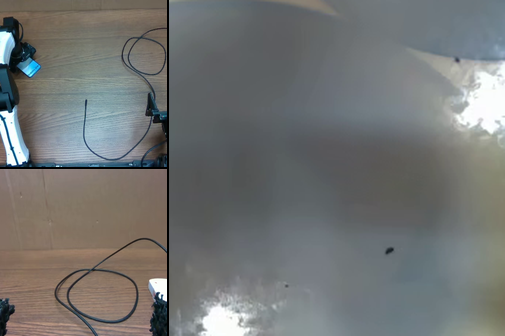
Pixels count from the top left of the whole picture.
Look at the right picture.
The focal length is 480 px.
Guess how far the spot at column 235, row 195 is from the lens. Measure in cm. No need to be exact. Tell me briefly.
Its depth is about 8 cm.

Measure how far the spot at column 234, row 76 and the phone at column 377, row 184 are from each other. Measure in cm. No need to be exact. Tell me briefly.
Around 3 cm.

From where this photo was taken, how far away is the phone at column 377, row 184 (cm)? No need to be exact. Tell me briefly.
I'd estimate 8 cm.

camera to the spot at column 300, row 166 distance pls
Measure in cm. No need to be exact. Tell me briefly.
8 cm from the camera.

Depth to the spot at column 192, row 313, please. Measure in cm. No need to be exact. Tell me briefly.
I'd say 9 cm.

